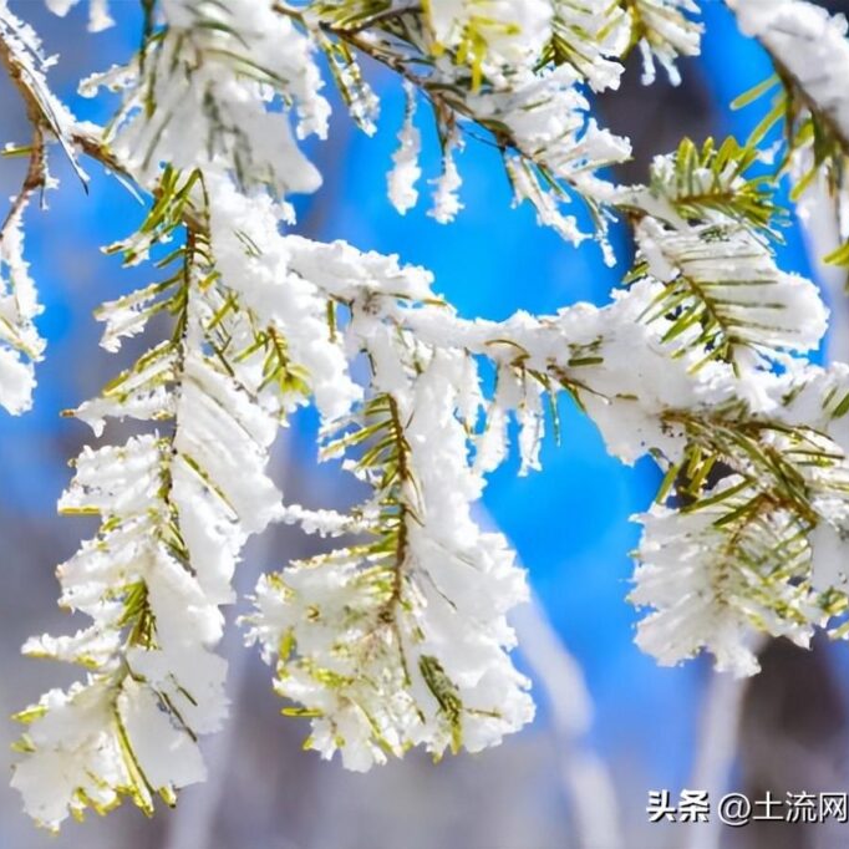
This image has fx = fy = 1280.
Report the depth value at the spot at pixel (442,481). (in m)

0.318

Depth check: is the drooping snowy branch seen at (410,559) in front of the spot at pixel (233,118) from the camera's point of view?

no

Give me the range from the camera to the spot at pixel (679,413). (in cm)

30.8

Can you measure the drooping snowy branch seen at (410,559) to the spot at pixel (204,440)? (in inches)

2.4

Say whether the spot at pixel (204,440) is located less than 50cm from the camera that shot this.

yes

